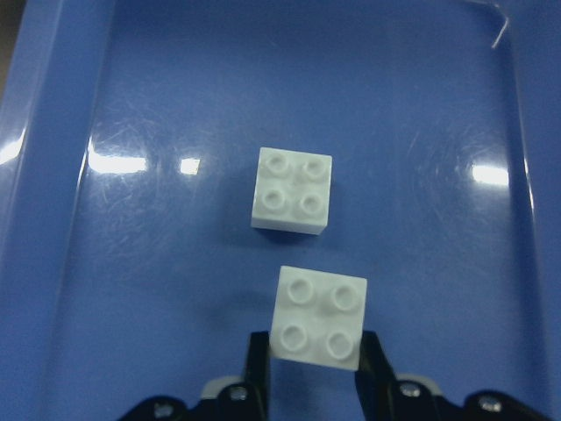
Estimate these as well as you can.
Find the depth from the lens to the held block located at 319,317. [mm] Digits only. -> 143
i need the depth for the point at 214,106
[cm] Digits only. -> 20.0
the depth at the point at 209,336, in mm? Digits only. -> 172
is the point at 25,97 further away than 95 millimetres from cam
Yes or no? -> yes
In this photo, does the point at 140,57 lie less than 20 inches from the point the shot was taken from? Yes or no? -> yes
